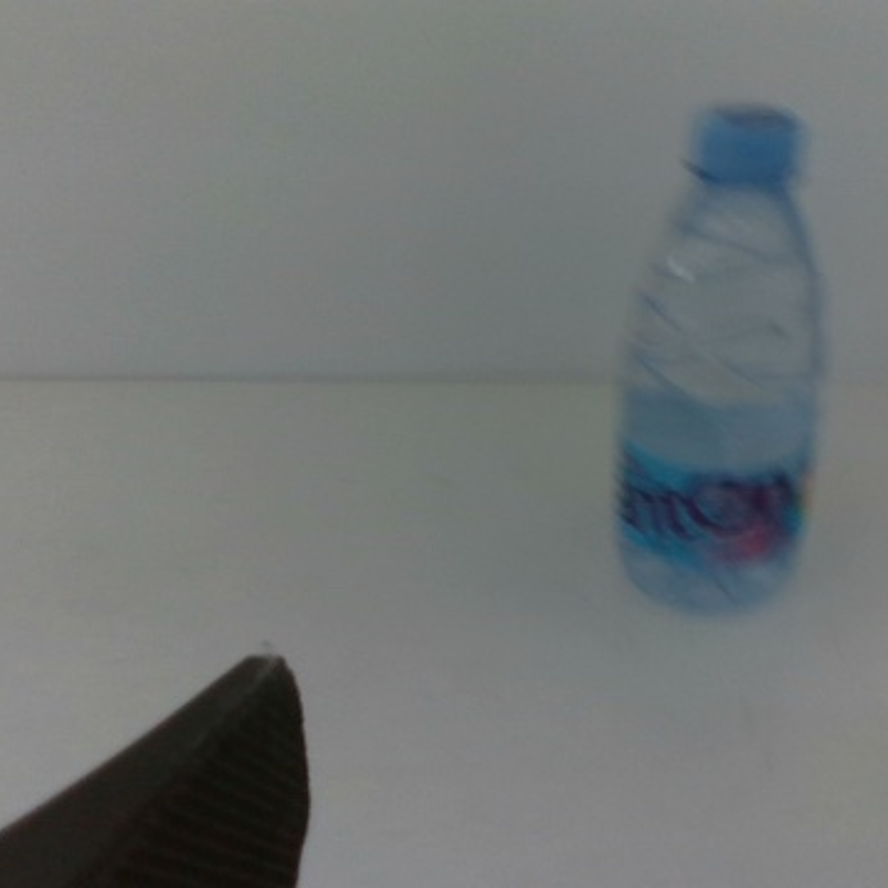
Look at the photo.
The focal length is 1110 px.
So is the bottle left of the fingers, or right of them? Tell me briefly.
My answer: right.
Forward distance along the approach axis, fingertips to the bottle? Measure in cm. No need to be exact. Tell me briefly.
That'd be 22 cm.
